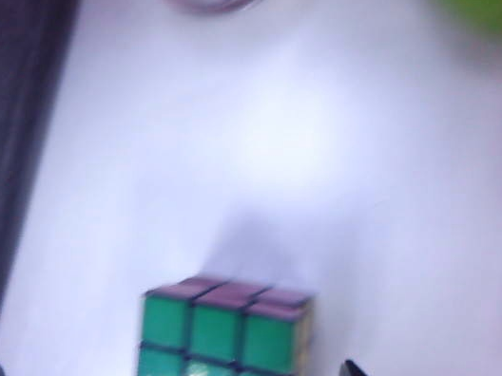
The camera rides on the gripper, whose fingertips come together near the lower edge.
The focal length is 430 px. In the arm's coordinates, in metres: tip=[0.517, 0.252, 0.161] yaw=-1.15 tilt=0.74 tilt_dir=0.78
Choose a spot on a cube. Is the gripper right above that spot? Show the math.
Cube: pixel (225, 358)
Spot straight below the gripper: (240, 327)
Error right in the image: about -0.006 m
Error up in the image: about -0.011 m
Image right, in the arm's axes = (cos(yaw), sin(yaw)) = (cos(-1.15), sin(-1.15)) = (0.408, -0.913)
Image up, in the arm's axes = (-sin(yaw), cos(yaw)) = (0.913, 0.408)
Move = error right * image right + error up * image up = -0.006 * (0.408, -0.913) + (-0.011) * (0.913, 0.408) = (-0.012, 0.001) m
Target = tip + move = (0.517, 0.252) + (-0.012, 0.001) = (0.505, 0.253) m
Distance to move = sqrt((-0.012)^2 + 0.001^2) = 0.012 m
Lined up (within 0.02 m)? 0.012 < 0.02, so yes
